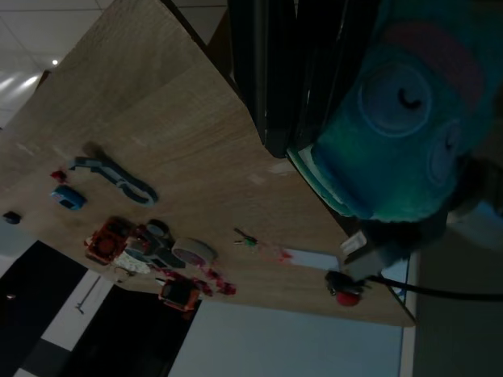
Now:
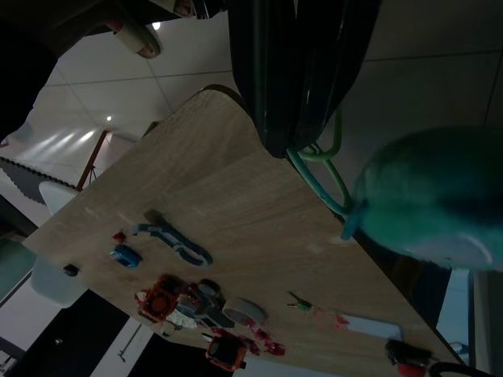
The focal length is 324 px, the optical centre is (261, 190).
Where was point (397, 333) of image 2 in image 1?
[335, 264]
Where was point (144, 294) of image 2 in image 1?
[91, 237]
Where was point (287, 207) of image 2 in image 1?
[226, 132]
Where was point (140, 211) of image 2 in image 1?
[78, 144]
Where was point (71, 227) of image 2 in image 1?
[4, 167]
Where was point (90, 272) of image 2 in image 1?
[33, 219]
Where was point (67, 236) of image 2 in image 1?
[2, 179]
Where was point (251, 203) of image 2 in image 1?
[191, 130]
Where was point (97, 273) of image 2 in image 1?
[41, 219]
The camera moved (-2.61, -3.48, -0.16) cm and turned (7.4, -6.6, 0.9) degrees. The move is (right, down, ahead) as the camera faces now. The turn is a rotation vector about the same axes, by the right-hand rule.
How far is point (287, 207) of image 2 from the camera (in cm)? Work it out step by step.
In image 1: (226, 132)
Lens distortion: small
With the camera's turn undone = (226, 132) rotated by (-7.4, 6.6, -0.9) degrees = (263, 175)
Disparity in y = 175 − 207 = -32 px
Pixels from centre = 175 − 190 = -15 px
Depth = (focal length × move down − pixels from centre × move ahead) ÷ disparity = (324 × (-3.48) − (-15) × (-0.16)) ÷ (-32) = (-1127.52 − 2.4) ÷ (-32) = -1129.92 ÷ (-32) = 35.3 cm
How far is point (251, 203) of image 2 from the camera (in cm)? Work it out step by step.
In image 1: (191, 130)
Lens distortion: small
With the camera's turn undone = (191, 130) rotated by (-7.4, 6.6, -0.9) degrees = (229, 174)
Disparity in y = 174 − 203 = -29 px
Pixels from centre = 174 − 190 = -16 px
Depth = (focal length × move down − pixels from centre × move ahead) ÷ disparity = (324 × (-3.48) − (-16) × (-0.16)) ÷ (-29) = (-1127.52 − 2.56) ÷ (-29) = -1130.08 ÷ (-29) = 39.0 cm
